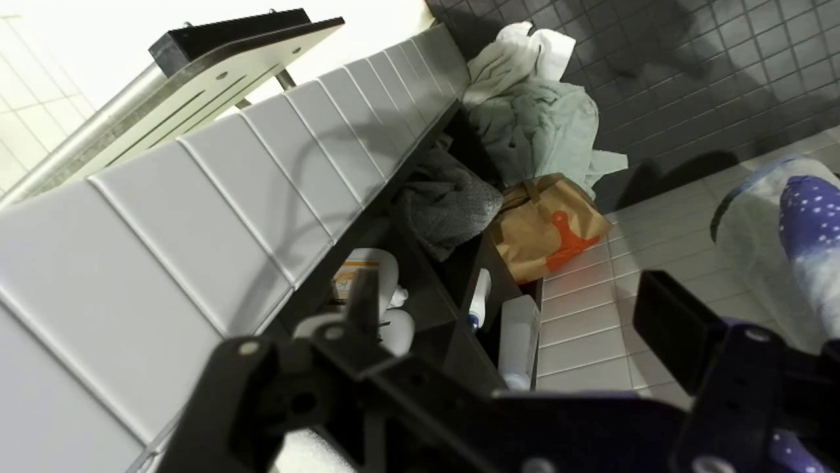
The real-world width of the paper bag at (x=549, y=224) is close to 203 mm.
